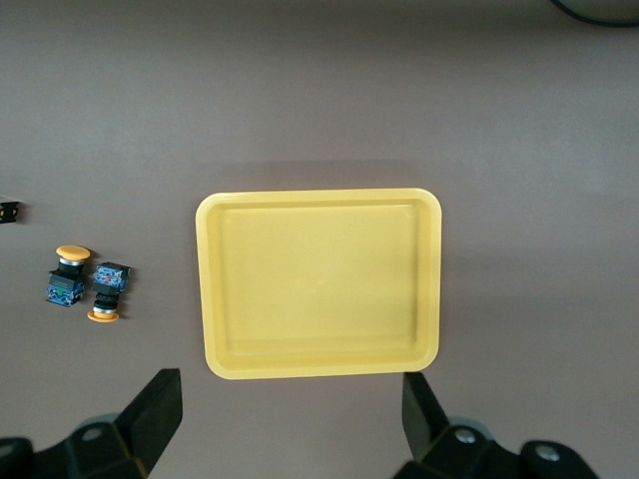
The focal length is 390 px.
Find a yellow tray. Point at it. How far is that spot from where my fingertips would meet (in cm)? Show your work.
Where the fingertips would meet: pixel (296, 381), depth: about 16.4 cm
Yellow tray: pixel (320, 279), depth: about 56.5 cm
Ahead = object depth - fingertip depth = 56.5 - 16.4 = 40.1 cm
Right of the fingertips: about 0.9 cm
Down from the fingertips: about -0.3 cm
Total distance = sqrt(ahead^2 + right^2 + down^2) = sqrt(40.1^2 + 0.9^2 + (-0.3)^2) = 40.1 cm
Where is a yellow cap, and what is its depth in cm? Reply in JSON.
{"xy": [72, 253], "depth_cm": 51.6}
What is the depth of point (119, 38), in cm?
50.8
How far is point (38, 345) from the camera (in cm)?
55.9
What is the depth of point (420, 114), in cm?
54.0
